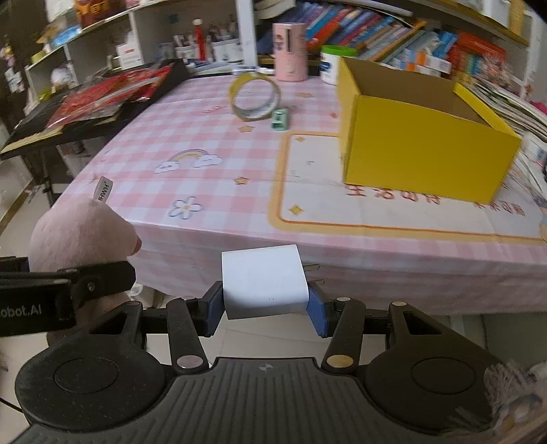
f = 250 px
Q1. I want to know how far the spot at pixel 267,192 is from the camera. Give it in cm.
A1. Approximately 30.7 centimeters.

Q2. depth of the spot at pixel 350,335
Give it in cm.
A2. 6.9 centimeters from the camera.

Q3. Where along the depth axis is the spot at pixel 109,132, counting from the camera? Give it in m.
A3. About 0.530 meters from the camera.

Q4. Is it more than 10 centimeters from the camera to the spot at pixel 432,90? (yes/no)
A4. yes

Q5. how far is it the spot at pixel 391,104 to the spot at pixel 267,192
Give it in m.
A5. ~0.176 meters

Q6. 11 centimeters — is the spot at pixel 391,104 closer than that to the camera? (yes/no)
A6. no

